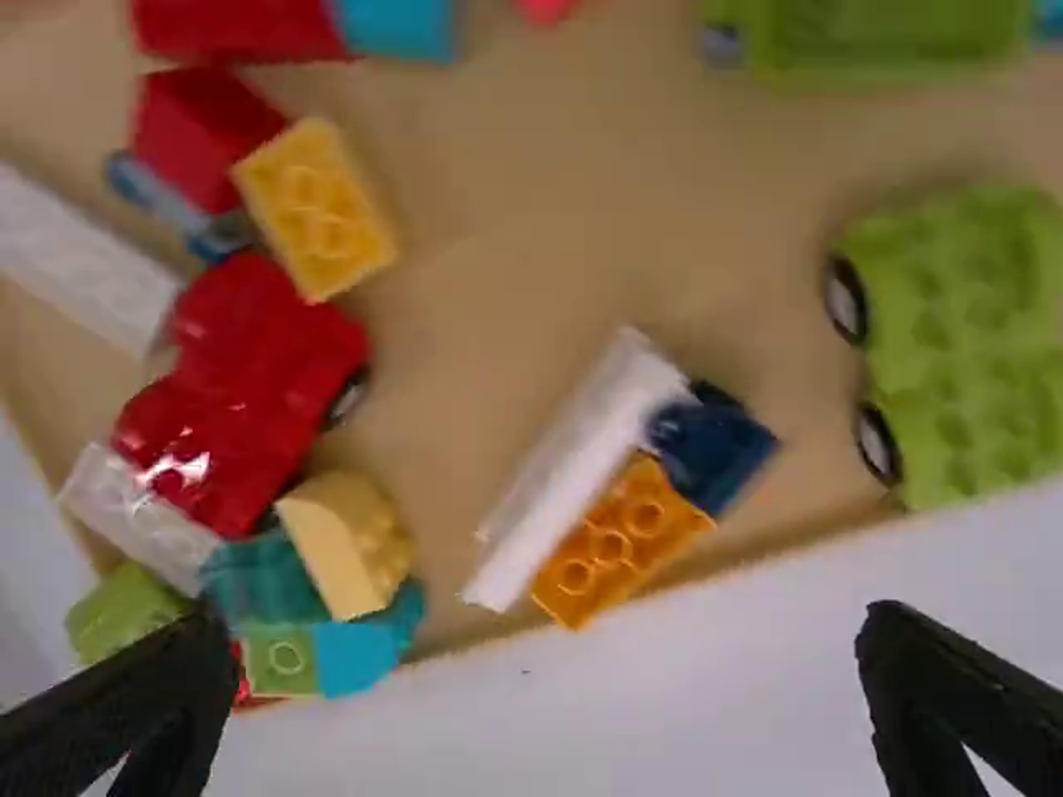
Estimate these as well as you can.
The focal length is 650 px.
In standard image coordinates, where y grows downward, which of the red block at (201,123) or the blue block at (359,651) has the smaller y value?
The red block
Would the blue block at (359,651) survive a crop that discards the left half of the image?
No
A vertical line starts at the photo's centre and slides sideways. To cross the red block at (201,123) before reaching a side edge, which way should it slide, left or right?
Left
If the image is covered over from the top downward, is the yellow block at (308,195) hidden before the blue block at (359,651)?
Yes
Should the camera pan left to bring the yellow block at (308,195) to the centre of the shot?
Yes
